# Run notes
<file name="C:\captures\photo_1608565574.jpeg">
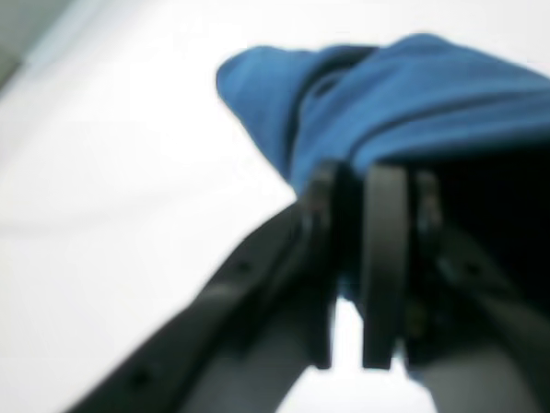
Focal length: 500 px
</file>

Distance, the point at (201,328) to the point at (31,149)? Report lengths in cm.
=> Approximately 55.0 centimetres
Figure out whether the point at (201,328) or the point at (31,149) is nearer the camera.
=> The point at (201,328)
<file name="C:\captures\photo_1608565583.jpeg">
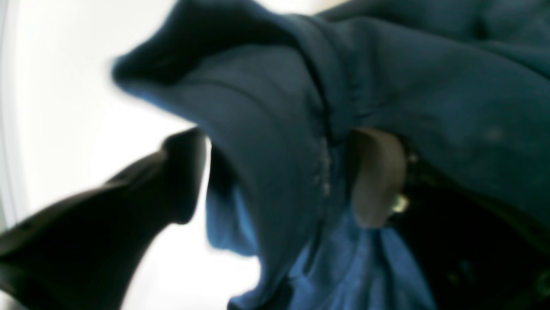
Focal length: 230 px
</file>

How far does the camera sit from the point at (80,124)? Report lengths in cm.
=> Approximately 22.0 centimetres
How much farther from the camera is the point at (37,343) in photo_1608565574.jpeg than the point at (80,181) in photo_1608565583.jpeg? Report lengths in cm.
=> 16.1 centimetres
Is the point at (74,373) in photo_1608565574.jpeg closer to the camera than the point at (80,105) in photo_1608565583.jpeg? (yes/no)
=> No
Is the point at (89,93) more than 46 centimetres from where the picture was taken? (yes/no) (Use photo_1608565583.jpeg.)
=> No
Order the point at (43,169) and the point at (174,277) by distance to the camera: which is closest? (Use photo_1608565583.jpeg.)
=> The point at (174,277)
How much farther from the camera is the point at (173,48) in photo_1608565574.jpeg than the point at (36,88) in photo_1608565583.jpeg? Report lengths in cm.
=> 20.8 centimetres
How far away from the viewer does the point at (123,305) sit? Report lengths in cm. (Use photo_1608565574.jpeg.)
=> Approximately 35.2 centimetres
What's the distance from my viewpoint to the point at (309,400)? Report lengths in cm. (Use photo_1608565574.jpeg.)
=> Approximately 22.6 centimetres
